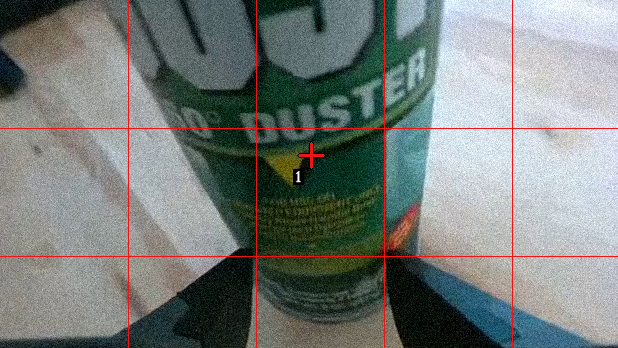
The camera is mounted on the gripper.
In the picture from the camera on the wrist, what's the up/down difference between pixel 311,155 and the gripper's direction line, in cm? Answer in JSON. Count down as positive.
{"down_cm": -3.9}
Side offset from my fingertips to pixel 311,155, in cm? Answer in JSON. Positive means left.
{"left_cm": 0.7}
